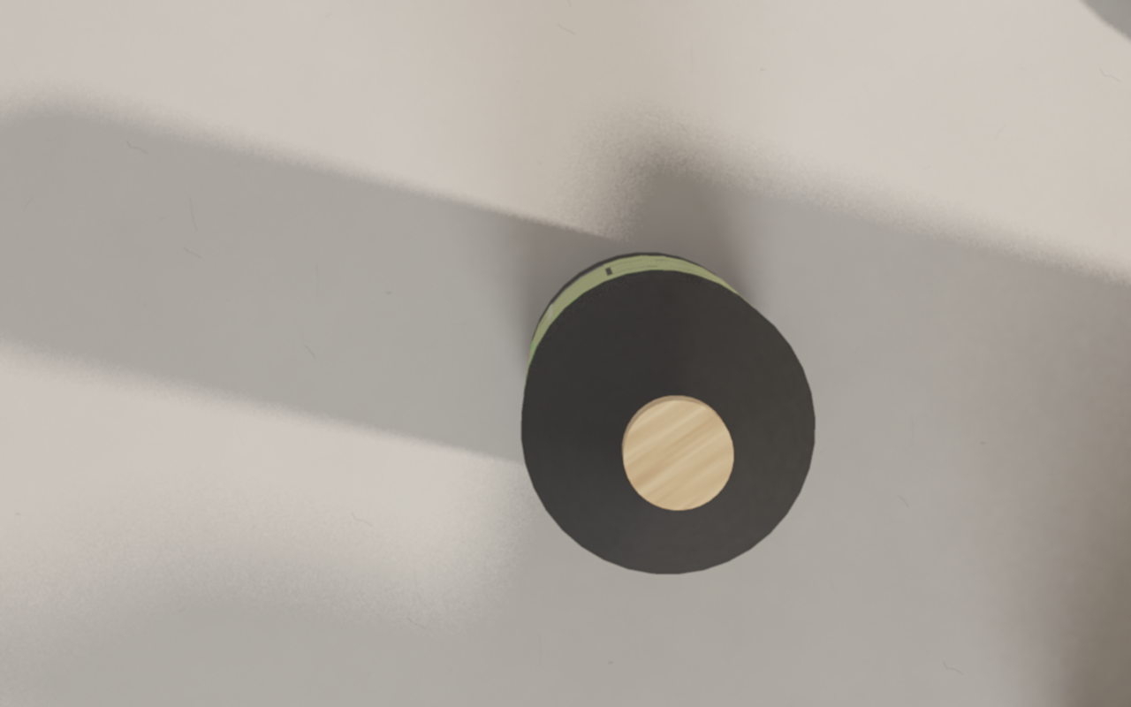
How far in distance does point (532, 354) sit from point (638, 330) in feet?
0.403

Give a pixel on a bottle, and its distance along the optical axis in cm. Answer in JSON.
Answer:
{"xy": [664, 415], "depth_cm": 83.9}

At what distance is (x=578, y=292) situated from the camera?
1014 millimetres

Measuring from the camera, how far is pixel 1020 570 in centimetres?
115.6

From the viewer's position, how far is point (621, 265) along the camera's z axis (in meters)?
1.055

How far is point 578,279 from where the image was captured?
43.25 inches

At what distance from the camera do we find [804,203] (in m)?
1.146

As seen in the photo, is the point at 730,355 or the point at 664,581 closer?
the point at 730,355

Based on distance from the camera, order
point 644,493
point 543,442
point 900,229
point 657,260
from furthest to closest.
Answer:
point 900,229 > point 657,260 > point 543,442 > point 644,493

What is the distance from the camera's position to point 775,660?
1.158 metres

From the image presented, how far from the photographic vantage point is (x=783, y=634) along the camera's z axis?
1.157 meters

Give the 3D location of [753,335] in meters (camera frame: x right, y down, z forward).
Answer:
(0.055, -0.005, 0.904)

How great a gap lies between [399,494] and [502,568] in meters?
0.047

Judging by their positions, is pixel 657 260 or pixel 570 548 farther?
pixel 570 548

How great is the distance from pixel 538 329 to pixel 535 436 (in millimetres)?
174

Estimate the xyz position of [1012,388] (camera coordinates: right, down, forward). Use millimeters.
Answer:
(167, 13, 1151)

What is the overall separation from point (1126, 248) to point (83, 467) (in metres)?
0.397

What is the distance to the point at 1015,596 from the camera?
115.6 cm
